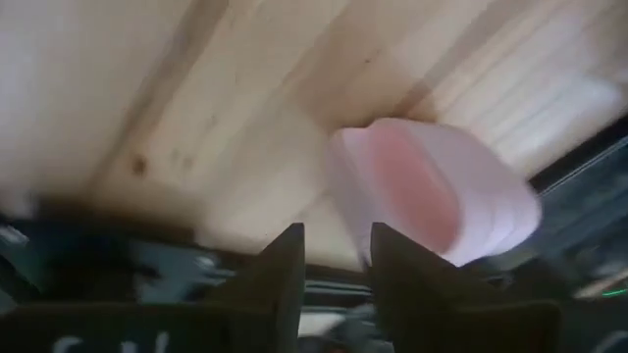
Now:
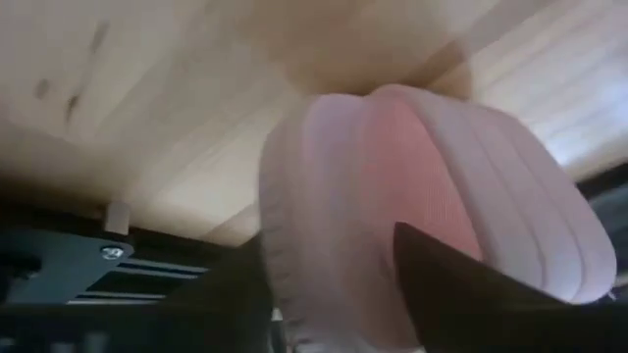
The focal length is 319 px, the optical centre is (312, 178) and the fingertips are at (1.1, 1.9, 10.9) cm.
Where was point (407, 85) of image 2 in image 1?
[395, 114]
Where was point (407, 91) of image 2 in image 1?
[394, 119]
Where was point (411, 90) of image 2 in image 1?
[397, 118]
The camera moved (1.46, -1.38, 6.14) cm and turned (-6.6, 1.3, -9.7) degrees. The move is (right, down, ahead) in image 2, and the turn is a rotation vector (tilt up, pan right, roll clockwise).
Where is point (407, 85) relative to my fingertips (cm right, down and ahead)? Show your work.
In image 1: (395, 114)
Lens distortion: small
With the camera's turn undone = (395, 114) rotated by (6.6, -1.3, 9.7) degrees = (402, 90)
Shift in x = 402 - 407 = -5 px, too small to triangulate
Depth by eye ≈ 13.6 cm
Right of the camera = (x - centre x) · depth / focal length = (407 - 312) · 13.6 / 319 = 4.1 cm
Down from the camera = (y - centre y) · depth / focal length = (85 - 178) · 13.6 / 319 = -4.0 cm
Offset = (right, down, depth) - fingertips = (4.1, -4.0, 13.6) - (1.1, 1.9, 10.9) = (3.0, -5.9, 2.7) cm
Is that point where the fingertips would close? no
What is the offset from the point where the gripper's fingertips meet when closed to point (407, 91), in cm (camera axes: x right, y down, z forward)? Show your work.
In image 1: (394, 119)
Lens distortion: small
With the camera's turn undone = (394, 119) rotated by (6.6, -1.3, 9.7) degrees = (400, 95)
Shift in x = 400 - 407 = -7 px, too small to triangulate
Depth by eye ≈ 12.1 cm
Right of the camera = (x - centre x) · depth / focal length = (407 - 312) · 12.1 / 319 = 3.6 cm
Down from the camera = (y - centre y) · depth / focal length = (91 - 178) · 12.1 / 319 = -3.3 cm
Offset = (right, down, depth) - fingertips = (3.6, -3.3, 12.1) - (1.1, 1.9, 10.9) = (2.5, -5.2, 1.2) cm
Is that point where the fingertips would close? no
